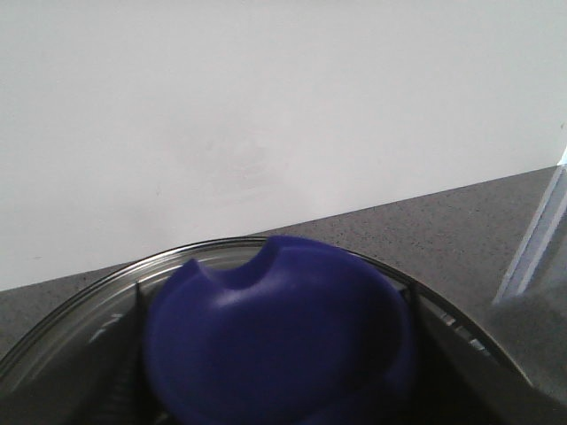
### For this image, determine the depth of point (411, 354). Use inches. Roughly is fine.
4 in

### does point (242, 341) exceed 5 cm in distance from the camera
yes

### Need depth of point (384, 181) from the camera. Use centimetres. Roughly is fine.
50 cm

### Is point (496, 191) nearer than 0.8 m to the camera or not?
yes

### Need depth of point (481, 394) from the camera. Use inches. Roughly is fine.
3 in

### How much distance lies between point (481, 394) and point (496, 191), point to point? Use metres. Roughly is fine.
0.56 m

